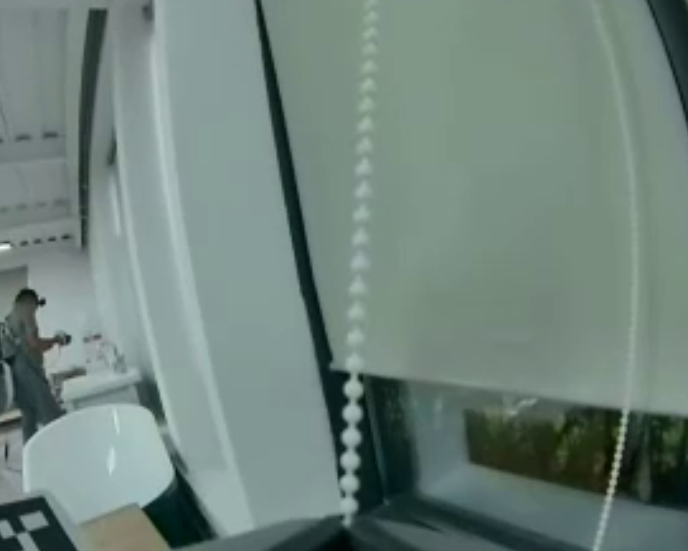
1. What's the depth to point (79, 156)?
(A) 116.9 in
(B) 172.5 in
A
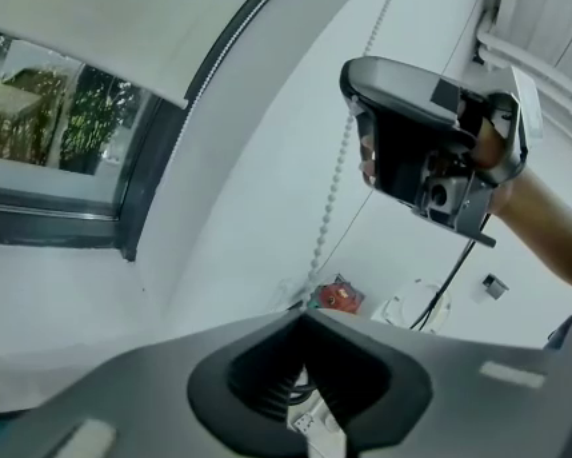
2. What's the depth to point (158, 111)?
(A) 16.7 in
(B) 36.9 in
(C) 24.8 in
A
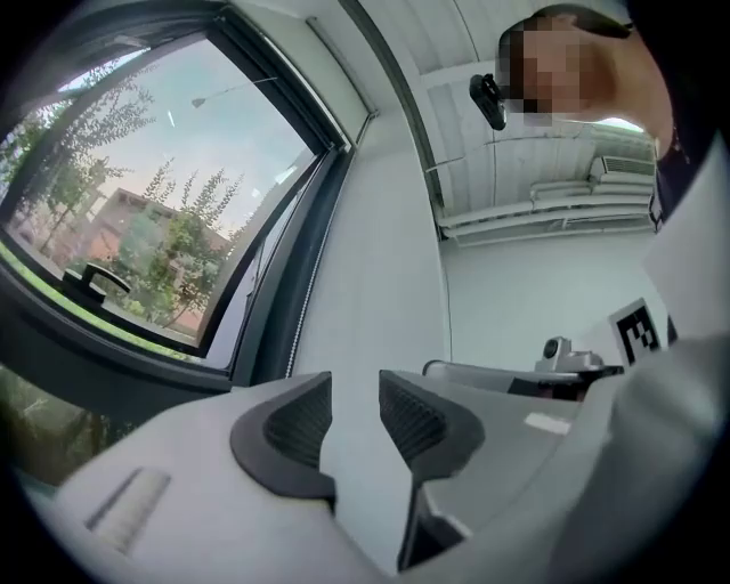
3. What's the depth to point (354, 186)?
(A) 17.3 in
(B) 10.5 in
A
